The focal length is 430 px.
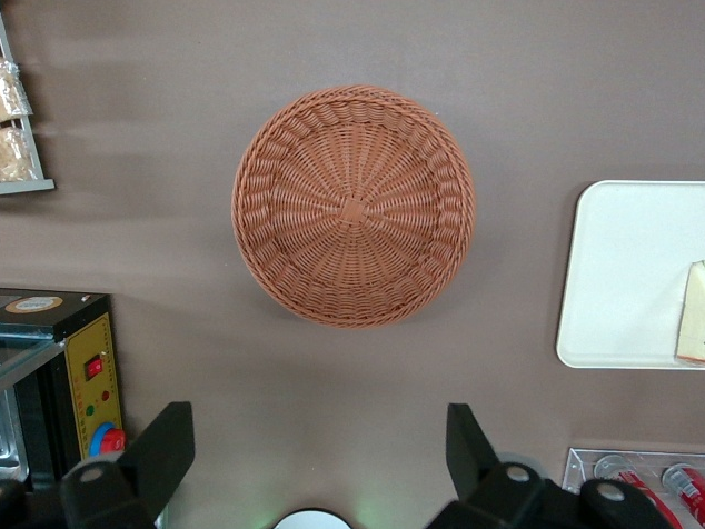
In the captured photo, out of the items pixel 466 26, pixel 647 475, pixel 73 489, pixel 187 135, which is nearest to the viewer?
pixel 73 489

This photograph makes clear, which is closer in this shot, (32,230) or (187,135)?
(187,135)

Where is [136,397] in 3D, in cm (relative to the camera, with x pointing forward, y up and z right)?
(66.1, -20.5, -33.4)

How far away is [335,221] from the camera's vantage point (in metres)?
0.565

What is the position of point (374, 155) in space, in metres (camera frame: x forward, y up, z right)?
(0.539, 0.136, 0.027)

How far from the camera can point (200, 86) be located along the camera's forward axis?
54.2 centimetres

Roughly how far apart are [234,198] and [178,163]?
0.112m

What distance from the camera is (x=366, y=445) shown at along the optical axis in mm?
670

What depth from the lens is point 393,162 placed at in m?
0.541

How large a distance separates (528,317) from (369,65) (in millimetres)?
399

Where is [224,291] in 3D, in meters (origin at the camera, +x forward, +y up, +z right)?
(0.612, -0.039, -0.182)

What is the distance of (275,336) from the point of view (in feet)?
2.058

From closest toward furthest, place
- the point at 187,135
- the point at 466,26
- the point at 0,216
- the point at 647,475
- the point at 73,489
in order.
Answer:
the point at 73,489 < the point at 466,26 < the point at 187,135 < the point at 0,216 < the point at 647,475

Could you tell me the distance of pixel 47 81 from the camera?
54.7cm

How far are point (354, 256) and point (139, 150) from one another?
0.313 meters

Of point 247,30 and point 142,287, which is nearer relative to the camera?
point 247,30

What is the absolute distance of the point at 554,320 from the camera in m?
0.606

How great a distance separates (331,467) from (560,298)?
1.428ft

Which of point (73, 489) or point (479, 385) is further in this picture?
point (479, 385)

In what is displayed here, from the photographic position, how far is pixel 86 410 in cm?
56.5

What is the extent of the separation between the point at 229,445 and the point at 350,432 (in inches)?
7.66

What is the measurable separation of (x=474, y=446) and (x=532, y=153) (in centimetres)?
51.2

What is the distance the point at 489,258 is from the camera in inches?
23.07
